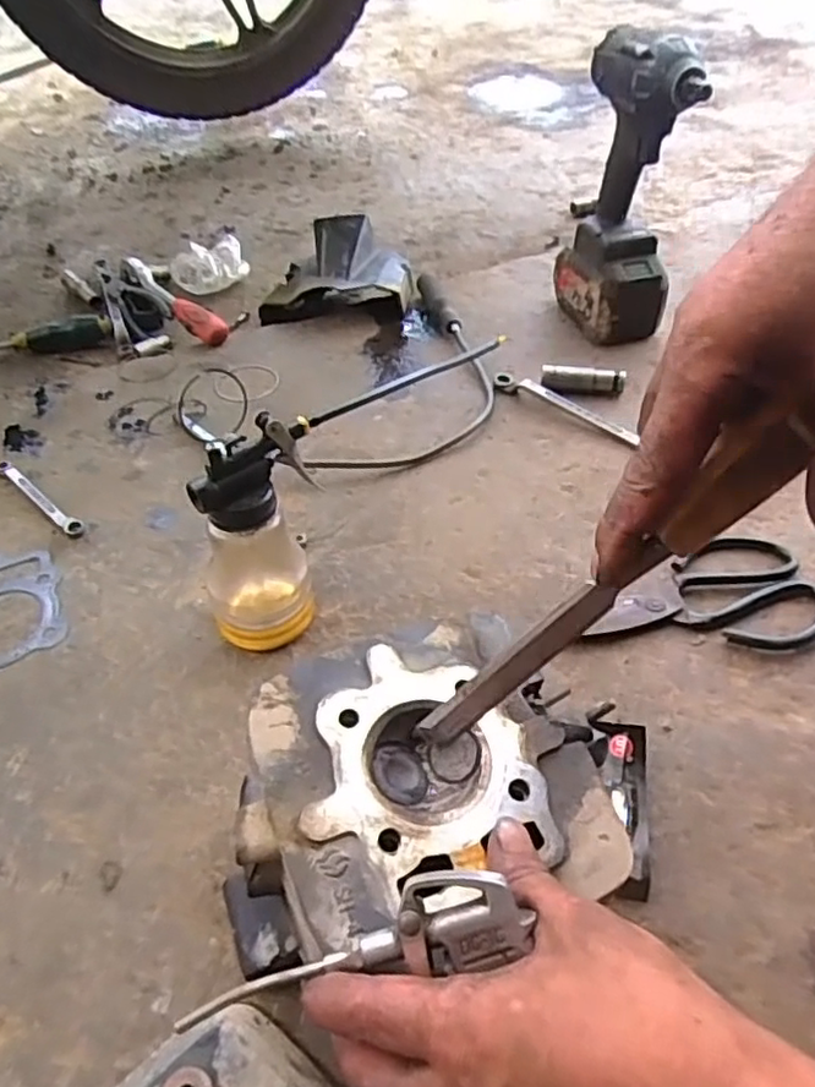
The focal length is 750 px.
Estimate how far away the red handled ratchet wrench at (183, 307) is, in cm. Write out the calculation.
Opposite edges: (122, 261), (228, 336)
Real size parallel to the image plane ≈ 14.6 cm
Size in the image = √((228 − 122)² + (336 − 261)²) = 130 px
Depth = focal length × real size ÷ size in the image = 750 × 14.6 ÷ 130 = 84.2 cm
